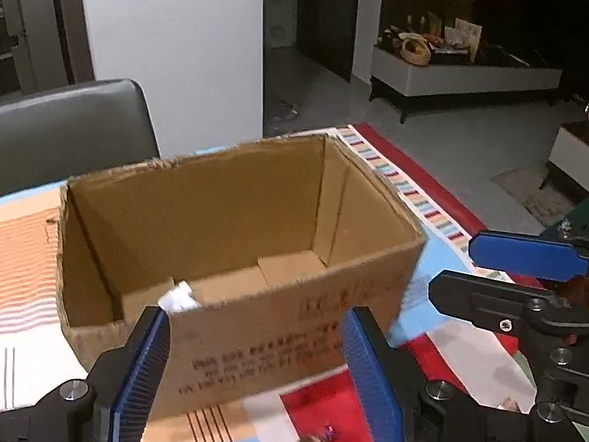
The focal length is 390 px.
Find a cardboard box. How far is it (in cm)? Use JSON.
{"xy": [283, 234], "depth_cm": 39.8}
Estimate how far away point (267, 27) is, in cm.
320.2
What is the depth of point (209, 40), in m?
1.233
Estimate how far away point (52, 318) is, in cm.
36.2
